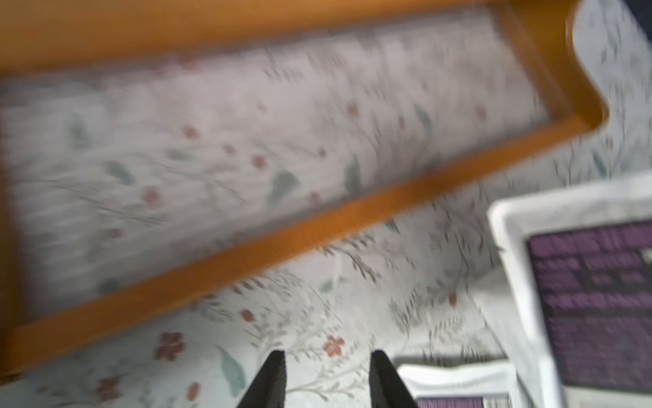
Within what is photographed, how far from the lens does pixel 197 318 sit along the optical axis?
0.588ft

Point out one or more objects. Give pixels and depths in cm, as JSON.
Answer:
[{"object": "held pouch", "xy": [634, 302], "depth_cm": 10.2}]

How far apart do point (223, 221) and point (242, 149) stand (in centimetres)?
5.6

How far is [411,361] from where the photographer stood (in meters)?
0.201

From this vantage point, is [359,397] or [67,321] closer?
[67,321]

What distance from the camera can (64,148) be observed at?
0.190m

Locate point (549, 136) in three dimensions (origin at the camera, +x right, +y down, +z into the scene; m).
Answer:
(0.210, -0.059, 0.262)

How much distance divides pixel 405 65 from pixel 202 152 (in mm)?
207

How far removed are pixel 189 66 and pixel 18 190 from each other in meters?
0.139

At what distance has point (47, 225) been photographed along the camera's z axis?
0.175 metres

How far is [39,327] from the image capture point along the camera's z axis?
0.465 ft

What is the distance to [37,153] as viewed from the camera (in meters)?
0.186

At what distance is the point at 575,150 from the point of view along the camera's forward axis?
11.77 inches

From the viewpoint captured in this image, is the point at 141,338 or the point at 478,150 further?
the point at 478,150

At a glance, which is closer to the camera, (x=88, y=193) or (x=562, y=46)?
(x=88, y=193)

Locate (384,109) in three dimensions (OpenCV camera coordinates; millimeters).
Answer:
(55, -81, 258)

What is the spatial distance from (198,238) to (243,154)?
6.7cm

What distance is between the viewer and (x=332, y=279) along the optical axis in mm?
205
